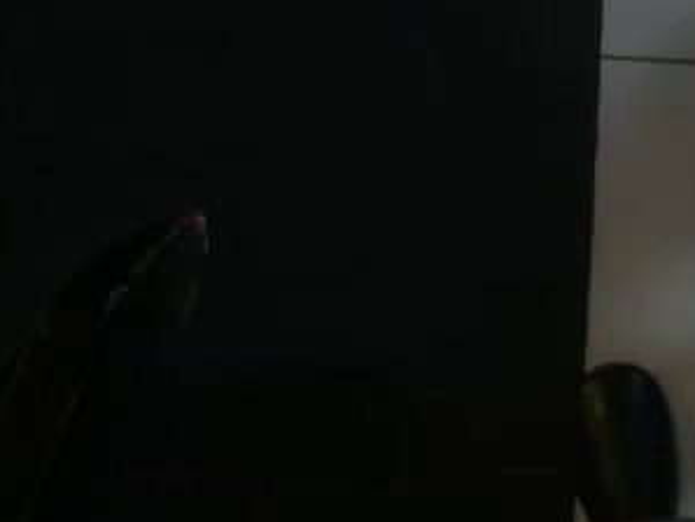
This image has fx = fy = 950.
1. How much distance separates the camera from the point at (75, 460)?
7.7 cm.
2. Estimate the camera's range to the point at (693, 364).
60.9 cm.
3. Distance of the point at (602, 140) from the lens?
61.1 cm.
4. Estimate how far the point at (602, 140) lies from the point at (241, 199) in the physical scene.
24.1 cm.
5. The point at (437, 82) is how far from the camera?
62.0 cm.
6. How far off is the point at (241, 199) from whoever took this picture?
63.5 cm.
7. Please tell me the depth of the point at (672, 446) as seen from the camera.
60.9 cm.
